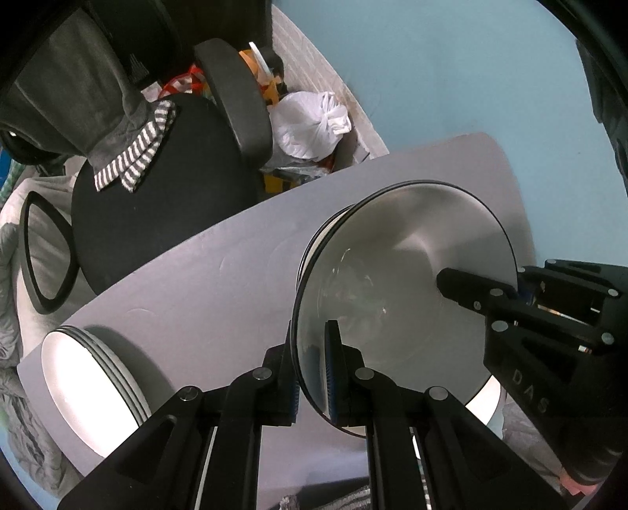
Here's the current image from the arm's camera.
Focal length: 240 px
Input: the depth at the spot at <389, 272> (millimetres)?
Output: 133
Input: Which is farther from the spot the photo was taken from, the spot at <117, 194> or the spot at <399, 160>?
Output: spot at <117, 194>
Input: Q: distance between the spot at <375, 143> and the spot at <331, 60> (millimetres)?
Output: 261
